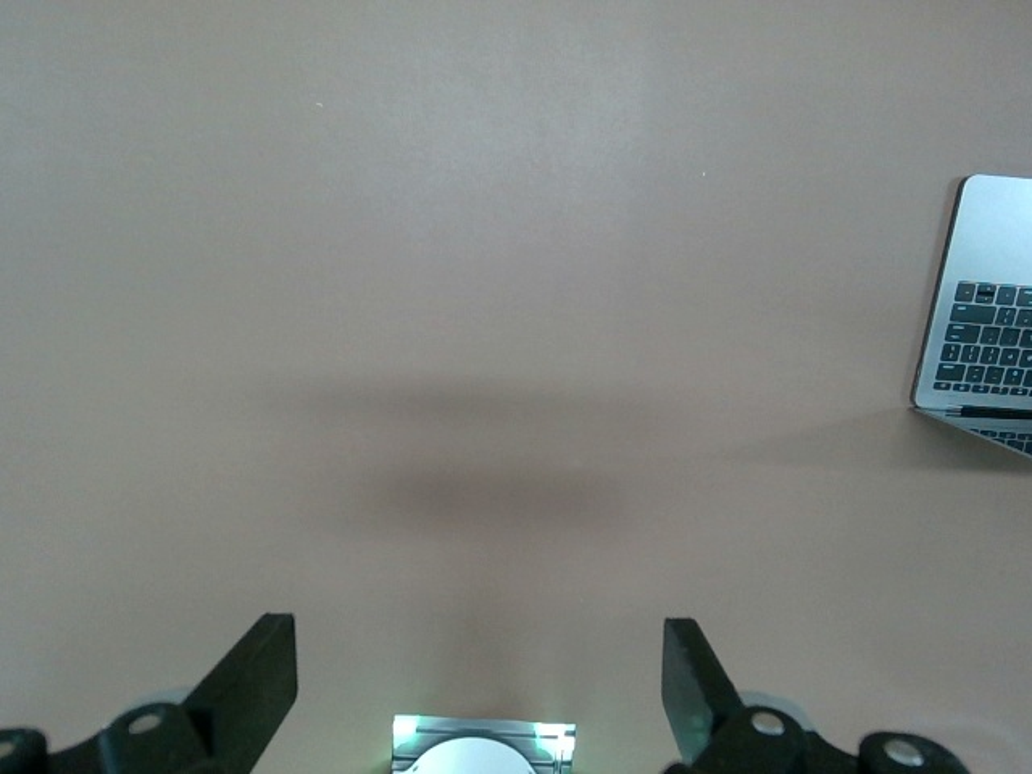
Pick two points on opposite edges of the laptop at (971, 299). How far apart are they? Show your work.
Real span ≈ 23.2 cm
Endpoints: (971, 176), (971, 432)
Span in pixels = 432 - 176 = 256 px
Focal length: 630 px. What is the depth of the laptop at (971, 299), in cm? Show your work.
Distance = focal length × real span / span in pixels = 630 × 23.2 / 256 = 57.1 cm
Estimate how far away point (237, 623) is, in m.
0.63
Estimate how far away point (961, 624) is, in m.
0.65
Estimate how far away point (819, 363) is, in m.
0.58
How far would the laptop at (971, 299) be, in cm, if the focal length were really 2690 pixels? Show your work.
Distance = focal length × real span / span in pixels = 2690 × 23.2 / 256 = 243.8 cm
